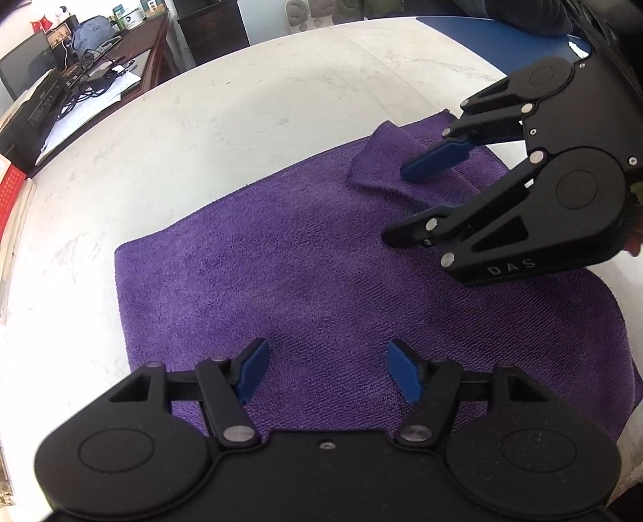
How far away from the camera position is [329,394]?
0.467 feet

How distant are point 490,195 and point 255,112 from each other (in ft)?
0.744

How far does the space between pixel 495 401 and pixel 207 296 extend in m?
0.159

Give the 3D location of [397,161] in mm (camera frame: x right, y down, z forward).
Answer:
(48, -78, 195)

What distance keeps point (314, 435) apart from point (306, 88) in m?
0.293

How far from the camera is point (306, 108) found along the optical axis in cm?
23.9

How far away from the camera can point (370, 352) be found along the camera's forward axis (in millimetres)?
149

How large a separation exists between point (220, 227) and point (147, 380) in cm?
13.0

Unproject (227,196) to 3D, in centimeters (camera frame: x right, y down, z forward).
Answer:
(-7.2, -5.5, 20.2)

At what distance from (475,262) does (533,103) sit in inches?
3.41

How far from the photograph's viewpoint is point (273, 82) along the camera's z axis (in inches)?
10.54

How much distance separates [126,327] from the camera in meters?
0.172

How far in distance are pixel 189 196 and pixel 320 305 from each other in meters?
0.139

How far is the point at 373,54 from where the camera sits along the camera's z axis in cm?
27.7

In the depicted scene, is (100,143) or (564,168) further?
(100,143)

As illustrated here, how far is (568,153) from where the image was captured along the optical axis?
75mm

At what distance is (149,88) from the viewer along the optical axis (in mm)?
392

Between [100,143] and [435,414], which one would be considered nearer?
[435,414]

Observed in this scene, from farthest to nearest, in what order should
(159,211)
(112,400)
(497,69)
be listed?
(497,69) → (159,211) → (112,400)

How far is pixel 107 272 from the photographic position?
0.637ft

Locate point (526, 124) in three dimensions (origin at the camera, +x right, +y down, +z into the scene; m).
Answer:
(0.088, -0.067, 0.100)

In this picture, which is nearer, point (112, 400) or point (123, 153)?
point (112, 400)

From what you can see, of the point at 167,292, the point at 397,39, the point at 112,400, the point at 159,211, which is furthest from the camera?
the point at 397,39
